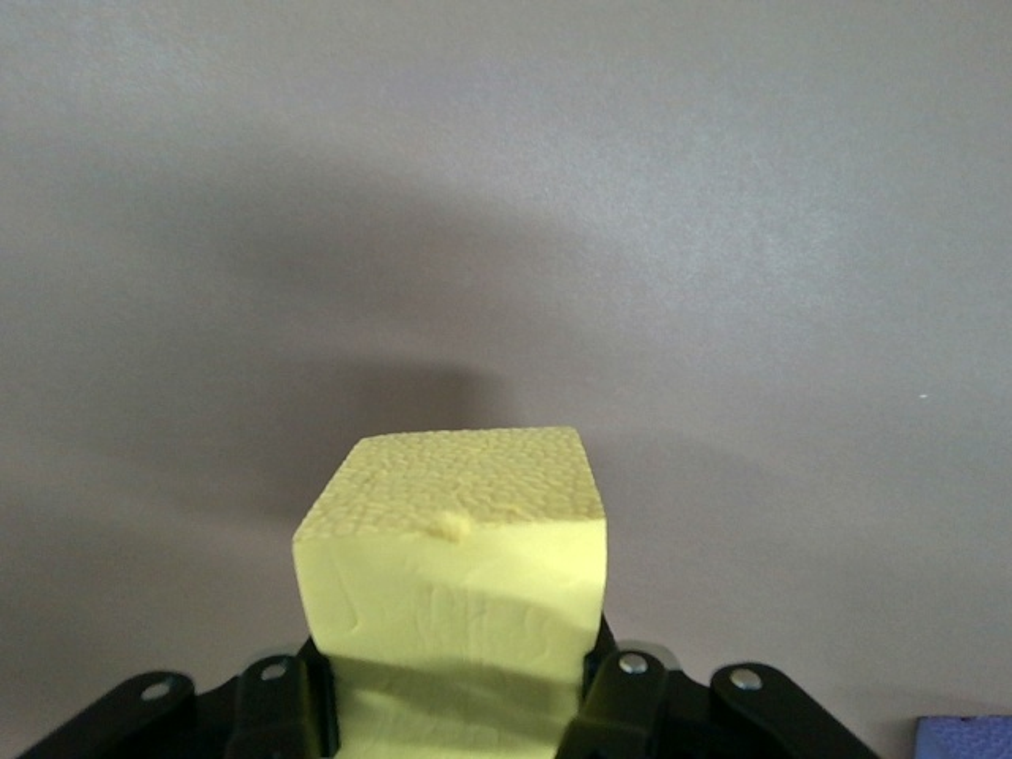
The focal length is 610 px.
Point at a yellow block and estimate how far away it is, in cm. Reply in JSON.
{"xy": [448, 546], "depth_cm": 10.8}
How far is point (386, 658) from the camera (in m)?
0.113
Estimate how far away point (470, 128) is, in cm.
20.8
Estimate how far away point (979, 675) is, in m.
0.255
